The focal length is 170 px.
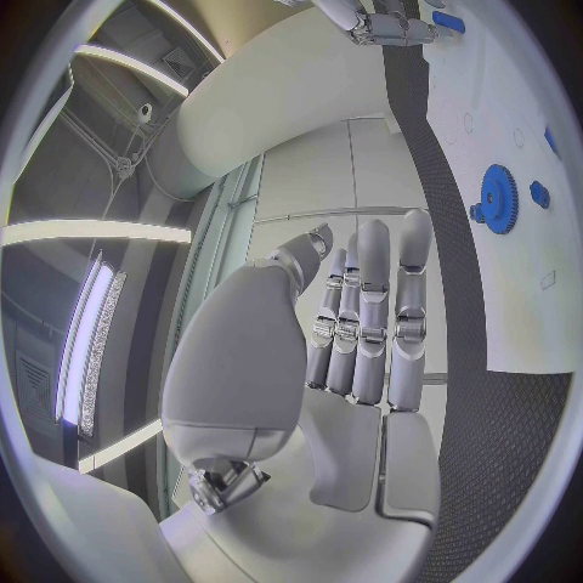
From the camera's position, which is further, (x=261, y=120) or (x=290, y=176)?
(x=290, y=176)

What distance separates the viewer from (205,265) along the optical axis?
1.61 meters

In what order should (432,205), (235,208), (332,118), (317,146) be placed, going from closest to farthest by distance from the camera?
(432,205) → (332,118) → (317,146) → (235,208)

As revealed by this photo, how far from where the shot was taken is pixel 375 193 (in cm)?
93.9

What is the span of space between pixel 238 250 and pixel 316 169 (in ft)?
3.03

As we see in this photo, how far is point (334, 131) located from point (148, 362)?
2483mm

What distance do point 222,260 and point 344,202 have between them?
1.26 m

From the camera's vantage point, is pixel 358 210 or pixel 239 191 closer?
pixel 358 210

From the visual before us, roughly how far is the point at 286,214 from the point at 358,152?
2.269 feet

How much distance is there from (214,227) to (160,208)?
0.63 metres

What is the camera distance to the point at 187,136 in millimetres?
906

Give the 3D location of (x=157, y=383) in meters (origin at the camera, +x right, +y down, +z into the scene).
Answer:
(-1.349, 0.700, 1.212)

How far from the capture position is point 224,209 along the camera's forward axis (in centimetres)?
173.0

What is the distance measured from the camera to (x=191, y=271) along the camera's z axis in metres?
1.47

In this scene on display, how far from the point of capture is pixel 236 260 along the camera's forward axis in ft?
5.05

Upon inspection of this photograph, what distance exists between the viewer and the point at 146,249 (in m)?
1.26

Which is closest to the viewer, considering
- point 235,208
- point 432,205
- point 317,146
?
point 432,205

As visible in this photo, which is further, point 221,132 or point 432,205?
point 221,132

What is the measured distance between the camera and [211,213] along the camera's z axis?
5.203ft

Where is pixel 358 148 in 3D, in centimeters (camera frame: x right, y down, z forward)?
(50.0, -90.1, 103.0)

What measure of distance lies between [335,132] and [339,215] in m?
0.70

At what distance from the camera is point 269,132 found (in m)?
0.93

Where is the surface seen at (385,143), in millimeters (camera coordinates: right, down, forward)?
(700, -923, 951)
